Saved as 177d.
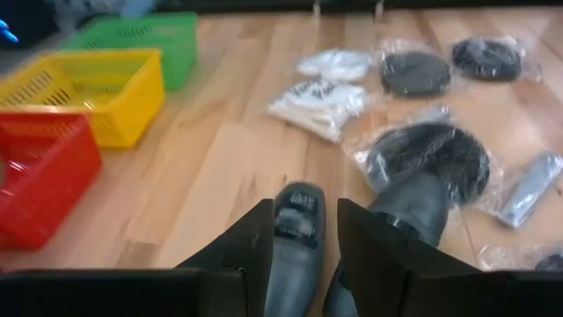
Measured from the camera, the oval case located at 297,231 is 0.171 metres away.
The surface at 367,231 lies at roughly 0.078 metres from the camera.
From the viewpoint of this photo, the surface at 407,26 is 0.447 metres away.
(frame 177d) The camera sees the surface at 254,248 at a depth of 0.066 metres.
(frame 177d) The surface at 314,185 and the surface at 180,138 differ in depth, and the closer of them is the surface at 314,185.
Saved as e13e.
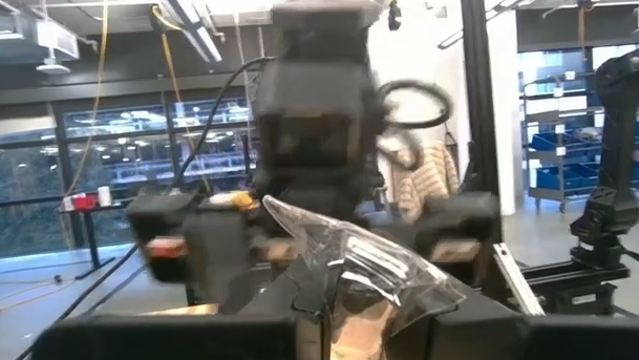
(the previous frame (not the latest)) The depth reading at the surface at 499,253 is 0.189 metres.
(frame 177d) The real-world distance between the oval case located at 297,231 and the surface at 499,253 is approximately 0.139 metres.
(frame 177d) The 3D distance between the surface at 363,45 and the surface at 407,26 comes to 0.096 metres.
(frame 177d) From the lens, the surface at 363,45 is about 0.414 metres away.
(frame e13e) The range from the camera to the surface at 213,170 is 4.241 metres.
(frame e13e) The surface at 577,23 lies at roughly 4.497 metres from the camera.
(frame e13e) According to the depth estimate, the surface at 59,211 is 4.182 metres from the camera.
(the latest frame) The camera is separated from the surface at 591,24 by 4.486 metres.
